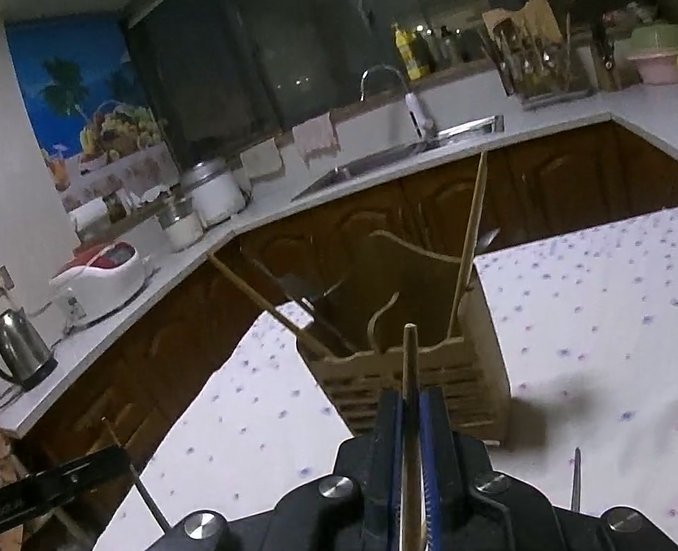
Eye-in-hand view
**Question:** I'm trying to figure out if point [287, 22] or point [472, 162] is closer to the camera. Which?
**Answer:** Point [472, 162].

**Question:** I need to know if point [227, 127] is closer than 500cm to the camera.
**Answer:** Yes.

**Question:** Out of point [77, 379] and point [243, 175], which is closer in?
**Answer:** Point [77, 379].

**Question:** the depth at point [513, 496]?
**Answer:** Around 7cm.

